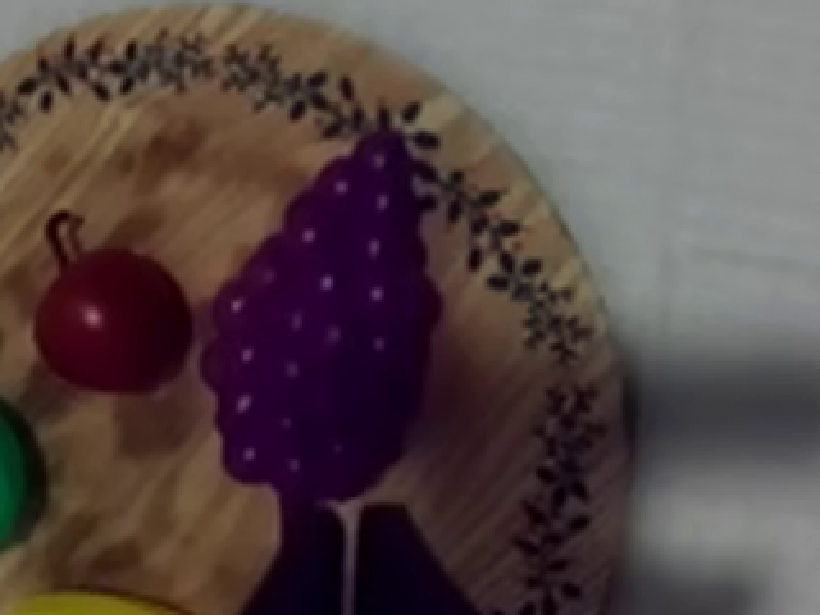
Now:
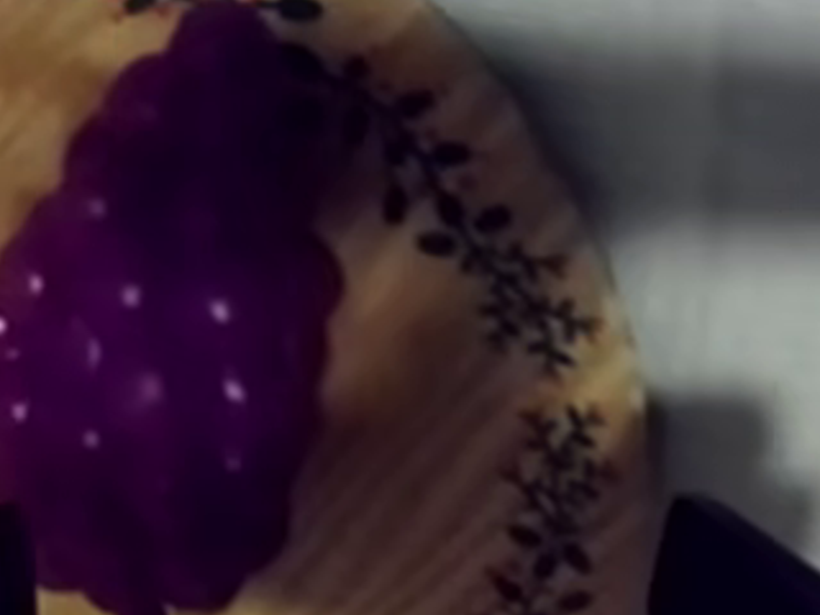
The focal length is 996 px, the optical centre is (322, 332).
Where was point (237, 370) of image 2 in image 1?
[383, 329]
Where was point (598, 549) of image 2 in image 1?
[593, 484]
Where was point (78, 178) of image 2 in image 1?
[296, 223]
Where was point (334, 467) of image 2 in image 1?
[428, 430]
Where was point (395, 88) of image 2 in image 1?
[479, 188]
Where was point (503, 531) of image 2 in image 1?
[533, 472]
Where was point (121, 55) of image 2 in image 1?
[318, 162]
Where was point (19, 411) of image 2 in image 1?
[246, 355]
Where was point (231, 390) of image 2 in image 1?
[379, 341]
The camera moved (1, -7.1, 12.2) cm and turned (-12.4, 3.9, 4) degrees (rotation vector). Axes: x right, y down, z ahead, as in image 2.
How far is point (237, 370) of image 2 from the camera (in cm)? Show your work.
In image 1: (383, 329)
Lens distortion: small
Corrected for the turn = (383, 329) rotated by (12.4, -3.9, -4) degrees = (308, 108)
Shift in y = 108 - 370 = -262 px
Pixels from centre = 108 - 332 = -224 px
Depth = (focal length * move down - pixels from centre * move ahead) / shift = (996 * (-7.1) - (-224) * 12.2) / (-262) = (-7071.6 - (-2732.8)) / (-262) = -4338.8 / (-262) = 16.6 cm
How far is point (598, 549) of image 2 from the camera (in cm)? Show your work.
In image 1: (593, 484)
Lens distortion: too large to triangulate
Depth ≈ 20.3 cm
